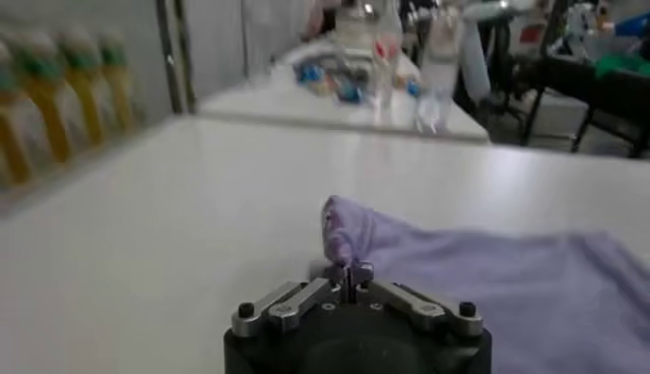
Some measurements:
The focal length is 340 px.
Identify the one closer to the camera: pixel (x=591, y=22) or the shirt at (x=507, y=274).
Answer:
The shirt at (x=507, y=274)
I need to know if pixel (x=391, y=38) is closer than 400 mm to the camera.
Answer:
No
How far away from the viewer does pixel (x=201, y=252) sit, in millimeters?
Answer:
About 306 mm
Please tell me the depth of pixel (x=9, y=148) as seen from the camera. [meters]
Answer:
About 0.461 m
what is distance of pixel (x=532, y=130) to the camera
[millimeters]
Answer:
About 3342 mm
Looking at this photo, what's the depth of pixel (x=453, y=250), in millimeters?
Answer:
About 317 mm
